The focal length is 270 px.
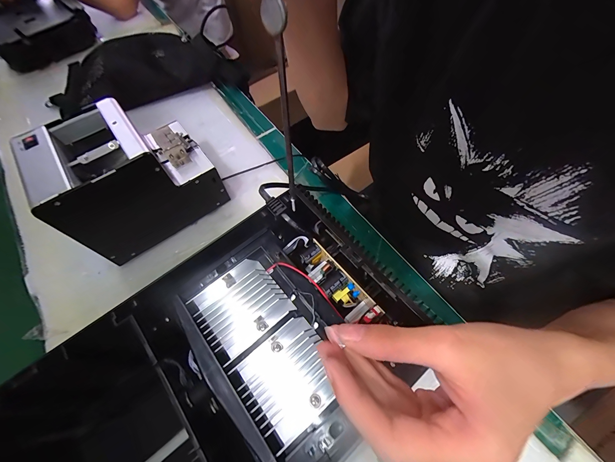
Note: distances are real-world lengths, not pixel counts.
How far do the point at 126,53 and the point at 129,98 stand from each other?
7.7 cm

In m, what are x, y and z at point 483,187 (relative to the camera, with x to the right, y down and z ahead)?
(0.168, -0.042, 0.260)

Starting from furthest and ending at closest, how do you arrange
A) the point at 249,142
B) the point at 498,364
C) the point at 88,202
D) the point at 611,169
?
the point at 249,142
the point at 88,202
the point at 611,169
the point at 498,364

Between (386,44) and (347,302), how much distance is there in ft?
0.85

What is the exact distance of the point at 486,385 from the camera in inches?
5.11

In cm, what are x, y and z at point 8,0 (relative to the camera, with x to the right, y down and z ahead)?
(-73.7, -56.8, 67.4)

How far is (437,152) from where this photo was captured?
0.28 m

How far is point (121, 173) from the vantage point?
0.963ft

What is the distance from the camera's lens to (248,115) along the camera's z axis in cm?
53.8

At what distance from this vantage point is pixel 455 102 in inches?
9.29

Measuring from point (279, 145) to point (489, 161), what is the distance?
0.34m

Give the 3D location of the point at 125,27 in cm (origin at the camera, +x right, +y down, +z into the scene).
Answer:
(-47.0, -52.5, 70.8)

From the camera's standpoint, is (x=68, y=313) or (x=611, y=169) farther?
(x=68, y=313)

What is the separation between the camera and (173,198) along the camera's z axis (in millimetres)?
362

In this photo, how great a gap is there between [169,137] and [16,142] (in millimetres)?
157

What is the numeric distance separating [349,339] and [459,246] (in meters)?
0.24

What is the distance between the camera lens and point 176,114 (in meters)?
0.53

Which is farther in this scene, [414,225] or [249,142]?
[249,142]

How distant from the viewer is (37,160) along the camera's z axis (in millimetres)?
325

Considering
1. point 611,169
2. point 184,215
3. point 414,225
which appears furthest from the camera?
point 184,215

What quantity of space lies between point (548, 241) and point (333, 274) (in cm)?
18.5

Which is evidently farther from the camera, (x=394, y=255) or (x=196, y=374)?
(x=394, y=255)

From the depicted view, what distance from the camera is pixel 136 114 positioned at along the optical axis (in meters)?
0.54
